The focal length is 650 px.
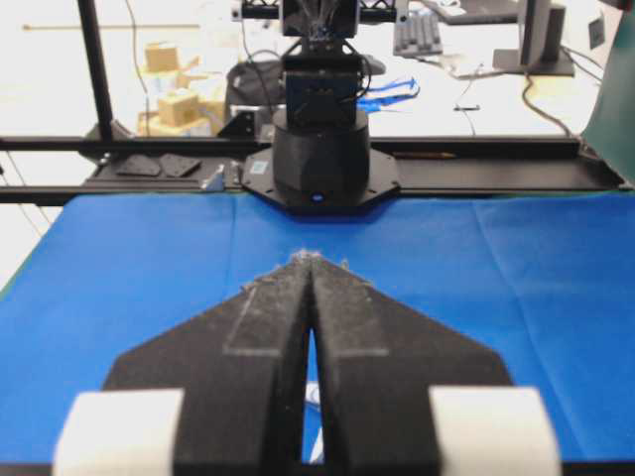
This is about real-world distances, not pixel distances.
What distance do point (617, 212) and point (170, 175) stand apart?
1.896 feet

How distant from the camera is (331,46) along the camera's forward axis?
28.13 inches

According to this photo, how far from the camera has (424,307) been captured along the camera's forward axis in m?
0.629

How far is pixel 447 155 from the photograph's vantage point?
3.141 feet

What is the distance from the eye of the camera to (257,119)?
3.177ft

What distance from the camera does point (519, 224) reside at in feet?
2.525

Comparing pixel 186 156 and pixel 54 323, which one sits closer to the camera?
pixel 54 323

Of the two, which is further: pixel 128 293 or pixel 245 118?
pixel 245 118

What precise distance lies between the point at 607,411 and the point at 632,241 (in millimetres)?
293

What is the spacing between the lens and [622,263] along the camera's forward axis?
2.290ft

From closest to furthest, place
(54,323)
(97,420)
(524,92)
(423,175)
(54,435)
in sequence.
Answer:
(97,420), (54,435), (54,323), (423,175), (524,92)

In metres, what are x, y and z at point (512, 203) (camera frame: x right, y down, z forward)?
(0.251, -0.056, 0.813)

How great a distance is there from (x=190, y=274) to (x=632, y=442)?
1.414ft

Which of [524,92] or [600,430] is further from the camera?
[524,92]

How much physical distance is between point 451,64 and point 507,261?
935 millimetres

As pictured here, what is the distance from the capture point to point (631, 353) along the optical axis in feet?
1.882

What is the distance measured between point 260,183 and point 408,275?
0.796 feet

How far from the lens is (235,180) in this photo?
0.846 m

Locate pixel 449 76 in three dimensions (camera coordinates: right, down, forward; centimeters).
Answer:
(30.3, -38.1, 143.2)

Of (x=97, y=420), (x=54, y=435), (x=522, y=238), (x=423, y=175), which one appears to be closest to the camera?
(x=97, y=420)

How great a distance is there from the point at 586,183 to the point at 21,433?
74.7 centimetres

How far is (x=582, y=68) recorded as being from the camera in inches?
55.88

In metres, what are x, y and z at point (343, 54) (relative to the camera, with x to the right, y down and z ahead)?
(0.034, -0.219, 0.728)
